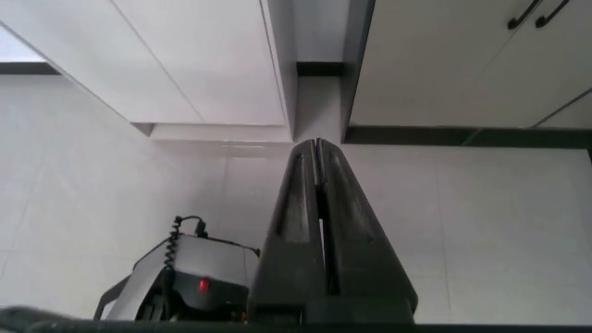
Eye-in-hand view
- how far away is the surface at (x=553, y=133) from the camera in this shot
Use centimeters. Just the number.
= 79.9
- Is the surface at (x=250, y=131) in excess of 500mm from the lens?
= yep
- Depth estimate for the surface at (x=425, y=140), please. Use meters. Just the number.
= 0.836
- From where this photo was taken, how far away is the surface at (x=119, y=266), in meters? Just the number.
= 0.802
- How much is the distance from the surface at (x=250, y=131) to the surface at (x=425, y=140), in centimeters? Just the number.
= 49.8
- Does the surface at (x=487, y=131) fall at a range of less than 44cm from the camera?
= nope
